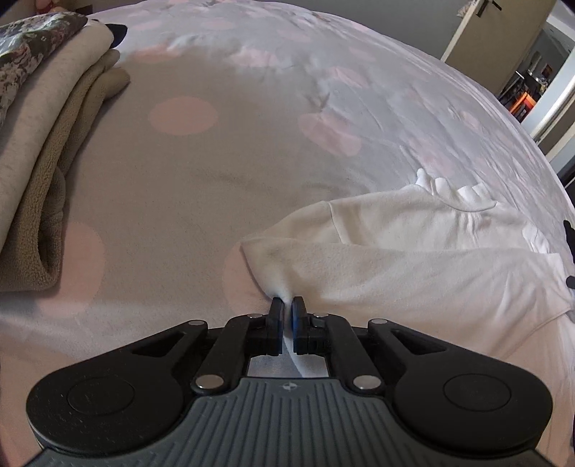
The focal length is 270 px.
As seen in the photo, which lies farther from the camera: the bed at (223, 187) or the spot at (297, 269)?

the bed at (223, 187)

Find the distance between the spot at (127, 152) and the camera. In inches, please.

7.5 inches

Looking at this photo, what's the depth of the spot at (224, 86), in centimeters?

26.6 centimeters

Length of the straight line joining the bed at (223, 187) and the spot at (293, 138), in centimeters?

9.2 centimeters

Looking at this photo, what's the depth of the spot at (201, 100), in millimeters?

244 millimeters

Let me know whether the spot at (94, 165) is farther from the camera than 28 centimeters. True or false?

false

